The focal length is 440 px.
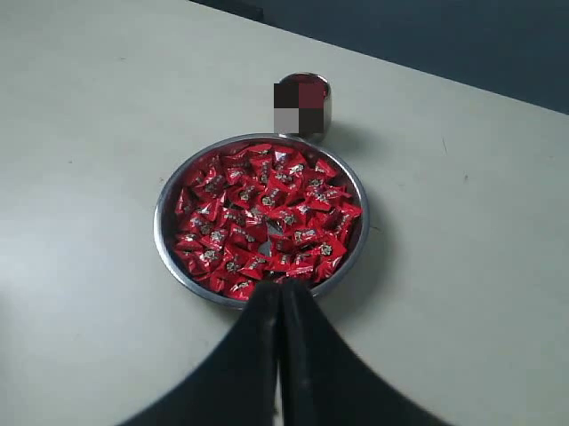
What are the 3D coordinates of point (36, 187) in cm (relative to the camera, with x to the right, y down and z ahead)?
(-31.2, -0.7, 55.8)

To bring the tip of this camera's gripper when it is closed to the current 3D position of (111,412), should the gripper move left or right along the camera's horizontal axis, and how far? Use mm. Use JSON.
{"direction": "left", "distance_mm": 154}

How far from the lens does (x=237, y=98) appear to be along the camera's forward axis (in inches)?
25.55

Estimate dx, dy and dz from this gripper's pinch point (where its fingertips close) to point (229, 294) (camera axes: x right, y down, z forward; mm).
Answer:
(-53, 69, 317)

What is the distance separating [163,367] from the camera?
0.42 meters

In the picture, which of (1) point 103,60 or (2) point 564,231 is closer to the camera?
(2) point 564,231

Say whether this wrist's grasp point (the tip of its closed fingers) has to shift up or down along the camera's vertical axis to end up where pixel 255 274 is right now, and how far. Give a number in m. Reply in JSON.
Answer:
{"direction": "down", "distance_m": 0.051}

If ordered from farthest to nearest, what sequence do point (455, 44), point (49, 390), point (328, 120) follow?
1. point (455, 44)
2. point (328, 120)
3. point (49, 390)

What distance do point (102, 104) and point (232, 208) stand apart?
11.53 inches

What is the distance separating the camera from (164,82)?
67.9cm

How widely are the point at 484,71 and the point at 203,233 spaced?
2.226 feet

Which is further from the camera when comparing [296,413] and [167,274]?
[167,274]

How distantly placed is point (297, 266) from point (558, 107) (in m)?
0.69

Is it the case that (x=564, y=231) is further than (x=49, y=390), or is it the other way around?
(x=564, y=231)

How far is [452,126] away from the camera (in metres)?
0.60

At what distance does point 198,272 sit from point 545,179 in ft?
1.41

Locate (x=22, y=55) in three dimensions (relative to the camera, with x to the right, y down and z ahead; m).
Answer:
(-0.431, -0.229, 0.731)

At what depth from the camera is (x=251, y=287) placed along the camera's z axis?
0.44m

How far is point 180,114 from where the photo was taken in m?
0.63

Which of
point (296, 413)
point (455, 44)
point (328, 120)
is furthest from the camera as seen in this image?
point (455, 44)

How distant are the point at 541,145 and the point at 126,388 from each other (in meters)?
0.56

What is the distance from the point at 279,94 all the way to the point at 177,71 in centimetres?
23.2

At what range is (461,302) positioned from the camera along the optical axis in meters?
0.45

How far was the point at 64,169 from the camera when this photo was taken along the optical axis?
575mm

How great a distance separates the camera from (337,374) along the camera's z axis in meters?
0.07

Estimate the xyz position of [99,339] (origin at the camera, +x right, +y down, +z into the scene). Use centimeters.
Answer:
(-18.2, 14.5, 43.8)

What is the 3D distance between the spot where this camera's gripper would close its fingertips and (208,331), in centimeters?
34.3
